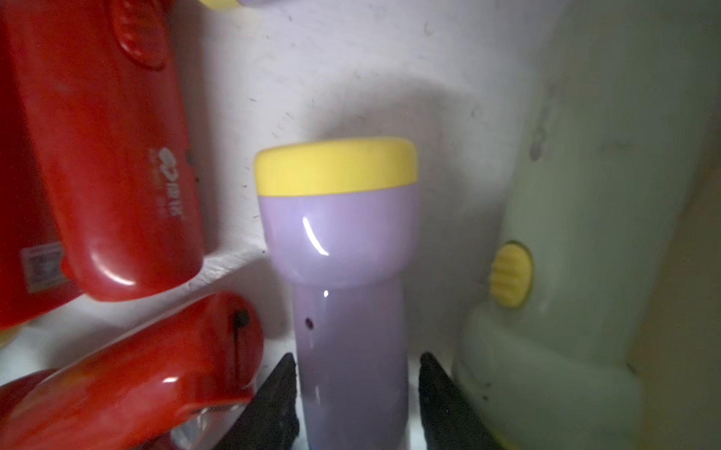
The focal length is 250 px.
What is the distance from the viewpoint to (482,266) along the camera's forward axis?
0.099 meters

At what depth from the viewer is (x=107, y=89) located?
0.222ft

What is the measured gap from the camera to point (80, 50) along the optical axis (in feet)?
0.211

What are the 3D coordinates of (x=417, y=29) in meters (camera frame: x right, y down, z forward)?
(0.020, -0.063, 0.088)

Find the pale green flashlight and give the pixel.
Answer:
(565, 291)

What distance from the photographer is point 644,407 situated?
6.4 cm

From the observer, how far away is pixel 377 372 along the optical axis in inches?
2.76

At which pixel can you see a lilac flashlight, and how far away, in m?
(340, 234), 0.059 m

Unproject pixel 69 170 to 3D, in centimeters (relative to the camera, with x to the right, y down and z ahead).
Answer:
(-7.9, -1.3, 6.9)

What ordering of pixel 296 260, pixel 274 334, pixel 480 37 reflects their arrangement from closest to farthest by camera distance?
pixel 296 260
pixel 480 37
pixel 274 334

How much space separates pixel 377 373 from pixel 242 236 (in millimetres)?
72

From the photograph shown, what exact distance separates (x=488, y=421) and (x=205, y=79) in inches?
5.47

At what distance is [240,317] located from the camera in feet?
0.309

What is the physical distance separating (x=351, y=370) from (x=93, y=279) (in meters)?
0.081

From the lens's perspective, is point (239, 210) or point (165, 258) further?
point (239, 210)

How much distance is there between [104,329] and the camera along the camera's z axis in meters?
0.118

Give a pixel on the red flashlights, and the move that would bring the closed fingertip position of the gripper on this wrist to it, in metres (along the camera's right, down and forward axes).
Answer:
[97,156], offset (-0.072, -0.067, -0.026)

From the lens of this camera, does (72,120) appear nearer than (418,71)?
Yes

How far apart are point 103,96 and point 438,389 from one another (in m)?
0.121

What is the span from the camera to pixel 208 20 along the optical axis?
0.092 m
